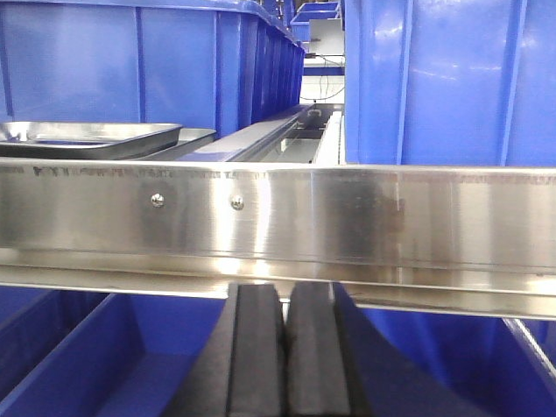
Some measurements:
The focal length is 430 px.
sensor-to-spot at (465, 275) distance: 27.7 cm.
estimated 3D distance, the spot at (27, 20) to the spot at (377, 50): 45.9 cm.
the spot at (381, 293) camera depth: 30.0 cm.
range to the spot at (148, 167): 29.2 cm.
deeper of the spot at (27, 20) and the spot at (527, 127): The spot at (27, 20).
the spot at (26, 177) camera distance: 30.1 cm.
